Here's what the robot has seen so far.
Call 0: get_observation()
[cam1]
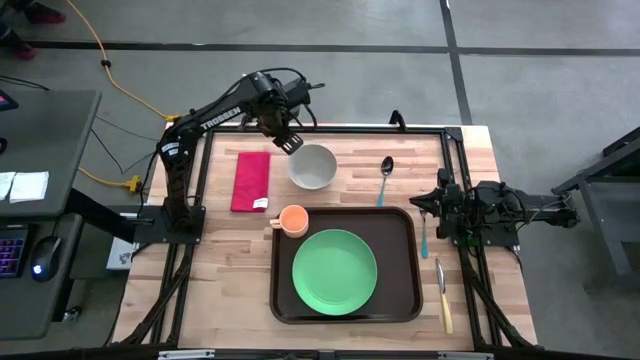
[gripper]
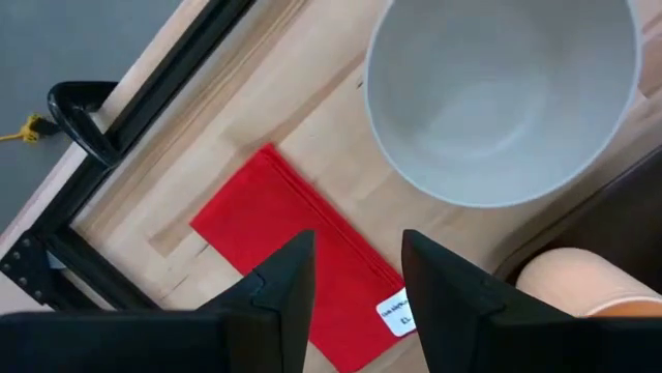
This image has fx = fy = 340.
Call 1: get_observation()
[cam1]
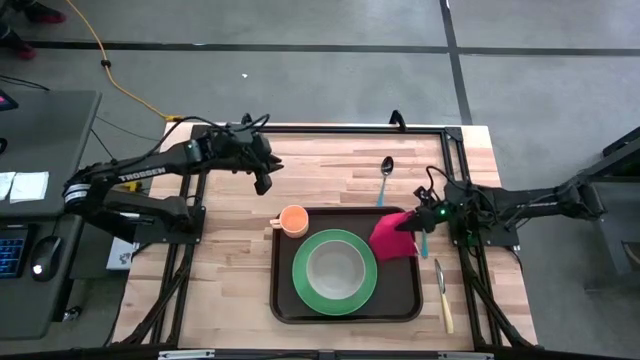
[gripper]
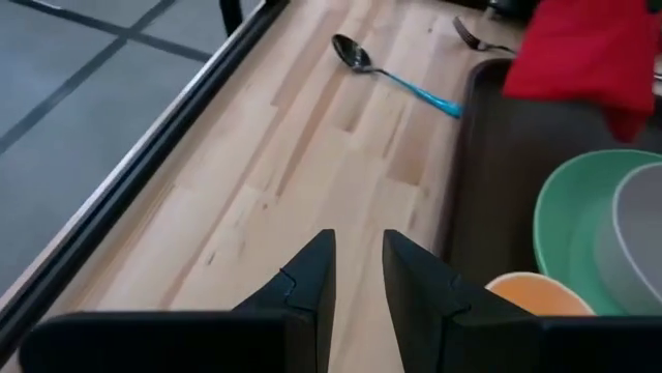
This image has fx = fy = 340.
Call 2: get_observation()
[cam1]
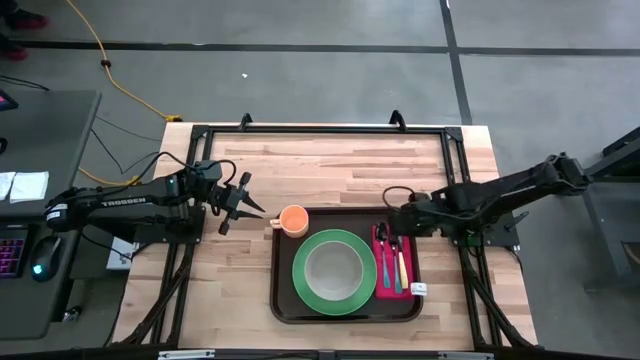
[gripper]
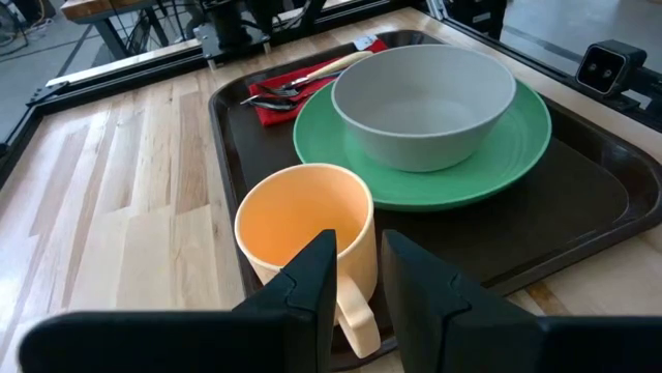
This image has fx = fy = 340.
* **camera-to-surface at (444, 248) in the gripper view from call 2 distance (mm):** 279
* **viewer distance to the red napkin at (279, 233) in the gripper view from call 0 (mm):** 316
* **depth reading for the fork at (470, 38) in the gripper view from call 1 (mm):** 505
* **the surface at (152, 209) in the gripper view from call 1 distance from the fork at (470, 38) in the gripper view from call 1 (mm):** 495
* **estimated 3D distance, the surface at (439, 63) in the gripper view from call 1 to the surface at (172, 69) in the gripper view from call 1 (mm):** 1700
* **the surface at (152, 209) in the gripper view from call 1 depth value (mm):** 346
